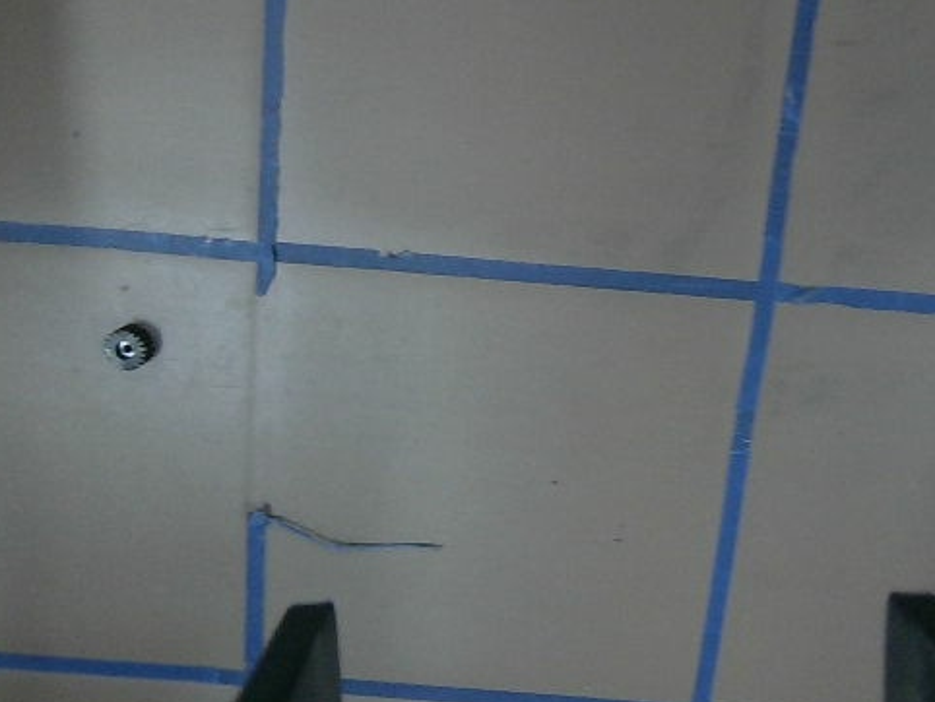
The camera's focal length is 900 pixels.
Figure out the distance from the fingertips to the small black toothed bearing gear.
35.8 centimetres

